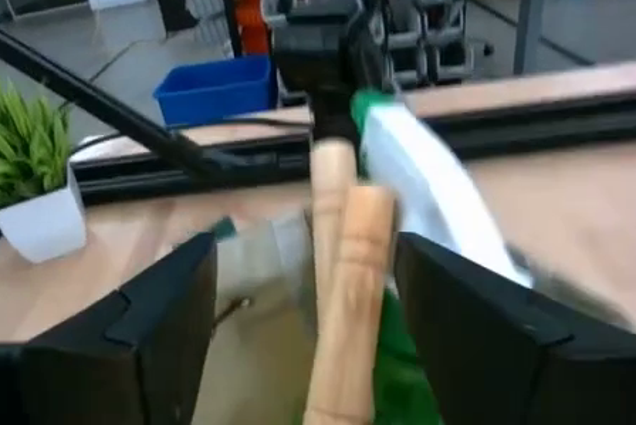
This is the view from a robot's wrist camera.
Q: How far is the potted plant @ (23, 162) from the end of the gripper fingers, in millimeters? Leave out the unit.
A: 326
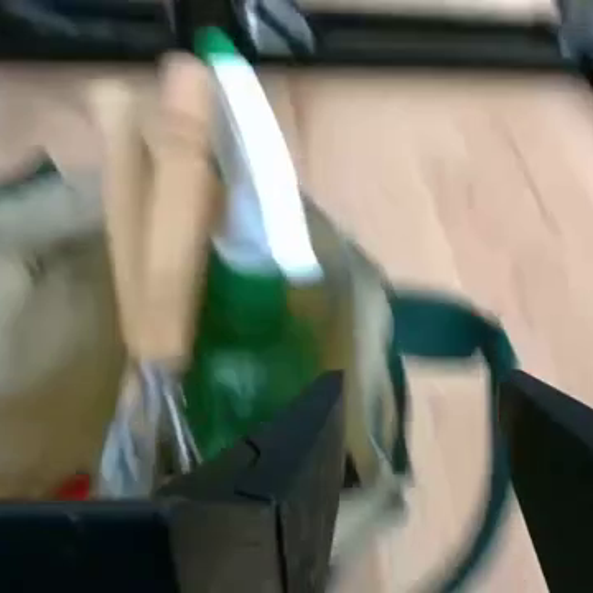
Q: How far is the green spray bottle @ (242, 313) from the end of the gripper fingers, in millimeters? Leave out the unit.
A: 93
